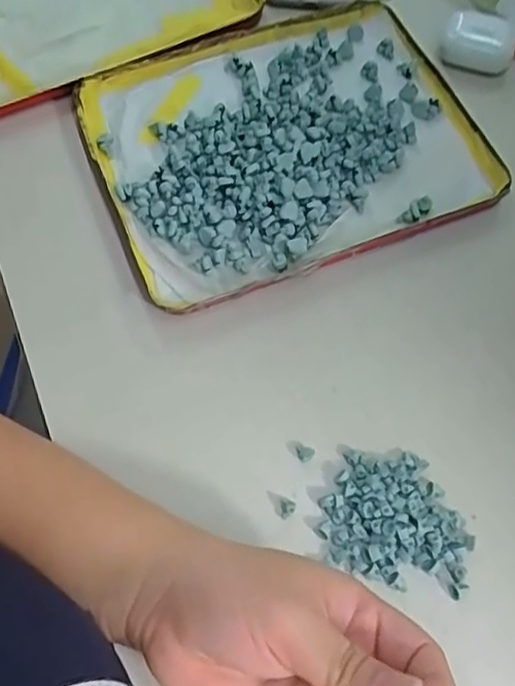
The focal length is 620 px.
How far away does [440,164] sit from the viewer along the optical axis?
421 mm

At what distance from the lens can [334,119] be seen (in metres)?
0.433

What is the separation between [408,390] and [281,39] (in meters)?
0.294

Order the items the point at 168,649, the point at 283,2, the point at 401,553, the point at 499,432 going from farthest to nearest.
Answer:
the point at 283,2 > the point at 499,432 > the point at 401,553 > the point at 168,649

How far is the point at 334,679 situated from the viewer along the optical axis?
0.221 meters

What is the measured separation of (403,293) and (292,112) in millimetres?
153

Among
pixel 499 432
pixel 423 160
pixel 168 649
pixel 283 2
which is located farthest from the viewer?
pixel 283 2

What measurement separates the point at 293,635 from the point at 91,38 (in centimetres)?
45.8

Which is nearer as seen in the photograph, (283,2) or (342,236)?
(342,236)

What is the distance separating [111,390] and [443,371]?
198 millimetres

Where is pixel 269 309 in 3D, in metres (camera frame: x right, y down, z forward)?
(0.007, -0.020, 0.375)

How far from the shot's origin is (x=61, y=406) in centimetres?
36.1

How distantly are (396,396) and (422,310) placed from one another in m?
0.060

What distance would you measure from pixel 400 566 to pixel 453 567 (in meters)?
0.027

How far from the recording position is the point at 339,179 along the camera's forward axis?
0.409 metres

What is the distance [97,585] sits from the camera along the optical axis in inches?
10.27

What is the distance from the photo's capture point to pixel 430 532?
0.315 meters

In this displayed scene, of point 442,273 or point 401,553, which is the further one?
point 442,273

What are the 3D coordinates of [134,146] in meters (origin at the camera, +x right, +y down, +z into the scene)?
(-0.084, -0.134, 0.430)

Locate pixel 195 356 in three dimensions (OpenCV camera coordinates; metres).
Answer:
(-0.036, 0.008, 0.363)

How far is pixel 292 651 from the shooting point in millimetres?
225

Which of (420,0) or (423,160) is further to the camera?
(420,0)

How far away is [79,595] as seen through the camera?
264mm
